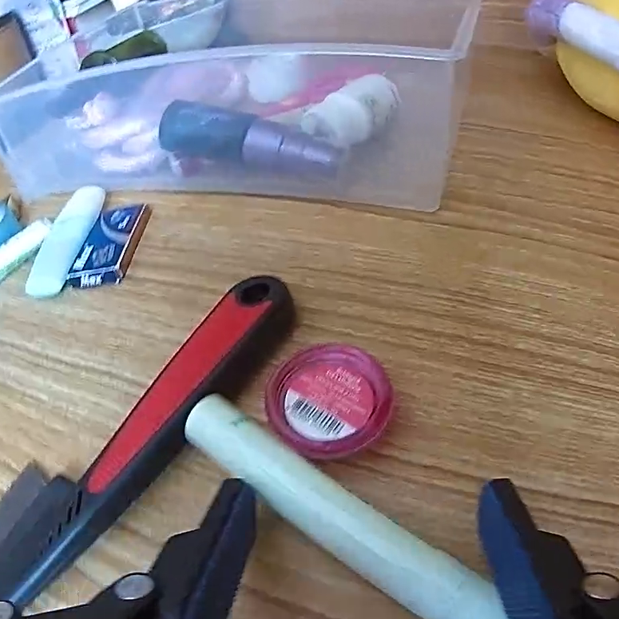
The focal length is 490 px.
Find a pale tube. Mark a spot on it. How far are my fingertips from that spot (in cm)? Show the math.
Where the fingertips would meet: at (367, 506), depth ~ 12.9 cm
Pale tube: at (428, 581), depth ~ 10.2 cm
Forward = object depth - fingertip depth = 10.2 - 12.9 = -2.7 cm
Right of the fingertips ~ 1.3 cm
Down from the fingertips ~ 1.0 cm
Distance = sqrt(forward**2 + right**2 + down**2) = sqrt((-2.7)**2 + 1.3**2 + 1.0**2) = 3.2 cm
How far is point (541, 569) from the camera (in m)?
0.079
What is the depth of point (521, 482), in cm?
13.0
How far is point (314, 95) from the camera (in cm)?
16.2
